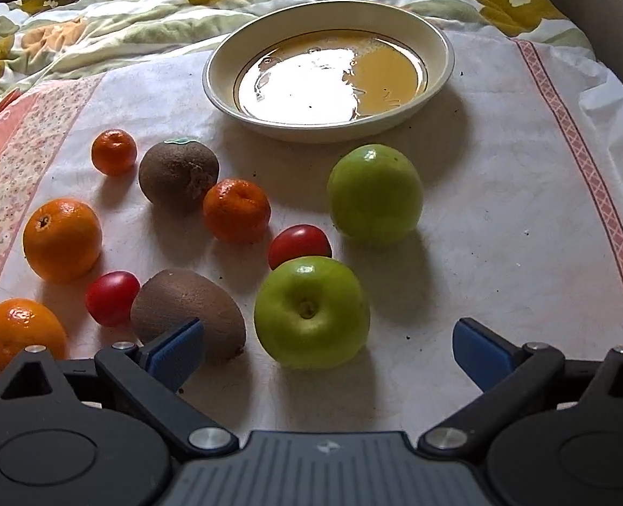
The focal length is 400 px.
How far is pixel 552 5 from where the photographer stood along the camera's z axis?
2.103 feet

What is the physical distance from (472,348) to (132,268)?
21.3 cm

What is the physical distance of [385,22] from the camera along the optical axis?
1.086 feet

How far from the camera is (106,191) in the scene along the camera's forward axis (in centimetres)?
28.9

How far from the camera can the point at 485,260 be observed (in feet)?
0.715

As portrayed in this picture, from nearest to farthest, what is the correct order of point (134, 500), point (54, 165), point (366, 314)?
point (134, 500) → point (366, 314) → point (54, 165)

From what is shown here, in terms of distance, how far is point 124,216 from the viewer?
271mm

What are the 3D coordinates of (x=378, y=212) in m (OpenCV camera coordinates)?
(0.034, -0.021, 0.201)

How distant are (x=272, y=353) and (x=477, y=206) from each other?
0.510 ft

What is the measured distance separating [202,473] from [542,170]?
0.915ft

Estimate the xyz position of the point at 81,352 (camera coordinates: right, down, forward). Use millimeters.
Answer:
(-145, 65, 218)

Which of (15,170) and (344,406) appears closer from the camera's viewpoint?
(344,406)

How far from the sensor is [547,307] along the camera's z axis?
19.6 cm

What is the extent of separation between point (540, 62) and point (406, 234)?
0.824 ft

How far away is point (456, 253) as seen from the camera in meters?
0.223

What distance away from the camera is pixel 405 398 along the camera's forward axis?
0.186m

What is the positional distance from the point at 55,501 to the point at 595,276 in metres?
0.262

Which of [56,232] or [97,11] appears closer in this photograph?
[56,232]

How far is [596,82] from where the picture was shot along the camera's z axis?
0.879 feet

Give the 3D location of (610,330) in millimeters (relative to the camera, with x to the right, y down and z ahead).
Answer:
(170, 48, 181)

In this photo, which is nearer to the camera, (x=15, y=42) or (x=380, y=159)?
(x=380, y=159)

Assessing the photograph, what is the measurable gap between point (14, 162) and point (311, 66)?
0.328 m

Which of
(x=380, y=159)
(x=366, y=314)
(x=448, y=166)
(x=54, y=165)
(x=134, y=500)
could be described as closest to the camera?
(x=134, y=500)
